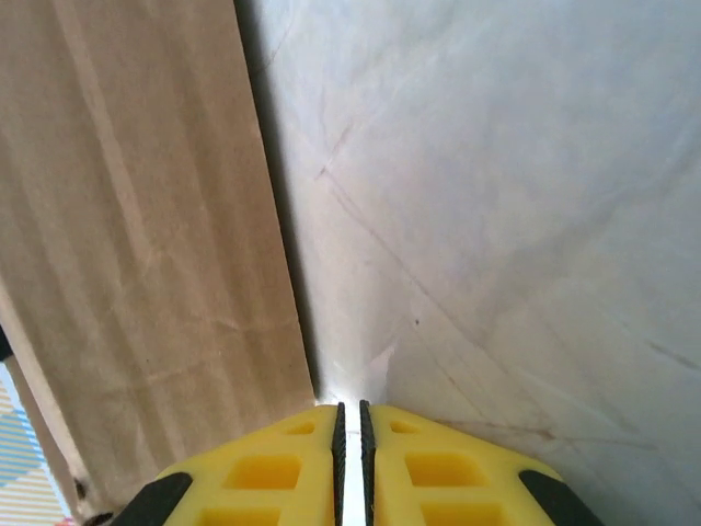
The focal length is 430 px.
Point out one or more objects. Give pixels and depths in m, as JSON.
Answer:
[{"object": "cardboard", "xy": [144, 242], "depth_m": 0.085}]

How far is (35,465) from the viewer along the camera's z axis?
574 millimetres

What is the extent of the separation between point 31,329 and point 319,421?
0.189 ft

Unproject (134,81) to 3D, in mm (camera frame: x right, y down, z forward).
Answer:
(-38, -33, 77)

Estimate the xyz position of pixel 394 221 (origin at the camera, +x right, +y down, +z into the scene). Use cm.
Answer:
(0.8, -0.7, 7.2)

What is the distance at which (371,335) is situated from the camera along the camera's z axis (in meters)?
0.085

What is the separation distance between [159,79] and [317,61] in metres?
0.031

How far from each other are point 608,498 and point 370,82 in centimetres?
6.9

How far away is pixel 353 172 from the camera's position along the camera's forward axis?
7.3cm

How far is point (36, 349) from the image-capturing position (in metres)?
0.082

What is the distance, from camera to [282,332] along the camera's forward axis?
103 mm

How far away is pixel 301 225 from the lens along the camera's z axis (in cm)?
9.0

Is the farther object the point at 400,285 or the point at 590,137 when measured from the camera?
the point at 400,285

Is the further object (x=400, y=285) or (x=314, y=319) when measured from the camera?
(x=314, y=319)

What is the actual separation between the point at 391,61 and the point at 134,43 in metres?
0.048

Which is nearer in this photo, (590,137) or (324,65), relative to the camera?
(590,137)

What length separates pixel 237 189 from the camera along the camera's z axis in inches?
3.55

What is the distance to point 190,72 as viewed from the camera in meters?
0.081
